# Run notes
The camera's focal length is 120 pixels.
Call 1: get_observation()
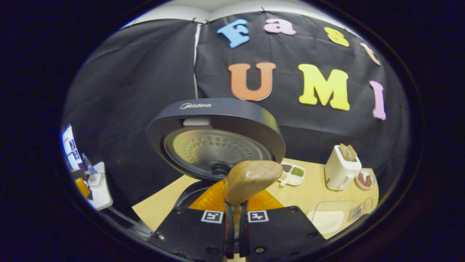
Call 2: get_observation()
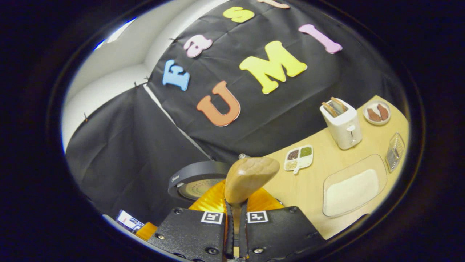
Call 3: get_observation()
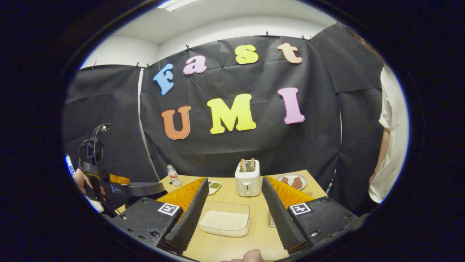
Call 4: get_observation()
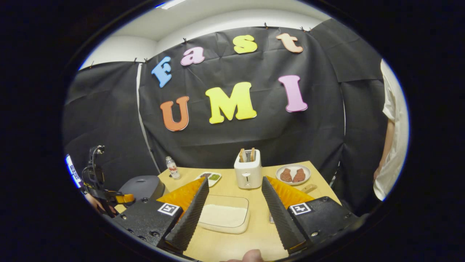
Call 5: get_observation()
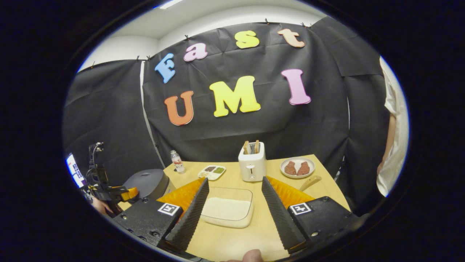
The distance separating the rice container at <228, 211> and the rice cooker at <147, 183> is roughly 350 millimetres.
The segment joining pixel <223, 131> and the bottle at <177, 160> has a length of 422 millimetres.
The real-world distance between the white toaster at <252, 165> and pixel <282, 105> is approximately 531 millimetres.
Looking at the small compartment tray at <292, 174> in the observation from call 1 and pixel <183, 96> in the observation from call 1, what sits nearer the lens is the small compartment tray at <292, 174> in the observation from call 1.
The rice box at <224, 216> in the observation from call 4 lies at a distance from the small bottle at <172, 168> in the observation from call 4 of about 496 millimetres.
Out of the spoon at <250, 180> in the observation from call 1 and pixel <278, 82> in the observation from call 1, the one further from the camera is pixel <278, 82> in the observation from call 1.
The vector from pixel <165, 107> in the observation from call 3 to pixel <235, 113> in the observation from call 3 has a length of 623 millimetres.
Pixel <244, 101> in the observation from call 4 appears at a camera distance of 826 millimetres.
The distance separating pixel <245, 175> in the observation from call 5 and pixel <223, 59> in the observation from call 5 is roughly 950 millimetres.
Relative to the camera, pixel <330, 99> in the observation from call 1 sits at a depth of 507 millimetres.
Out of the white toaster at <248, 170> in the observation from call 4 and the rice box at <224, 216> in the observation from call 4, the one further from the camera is the white toaster.
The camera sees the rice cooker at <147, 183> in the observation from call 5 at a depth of 336 millimetres.
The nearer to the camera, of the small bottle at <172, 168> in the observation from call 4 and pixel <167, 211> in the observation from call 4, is pixel <167, 211> in the observation from call 4.
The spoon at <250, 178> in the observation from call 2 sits 73 millimetres from the camera.
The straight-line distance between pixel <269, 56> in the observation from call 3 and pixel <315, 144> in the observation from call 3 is 939 millimetres.
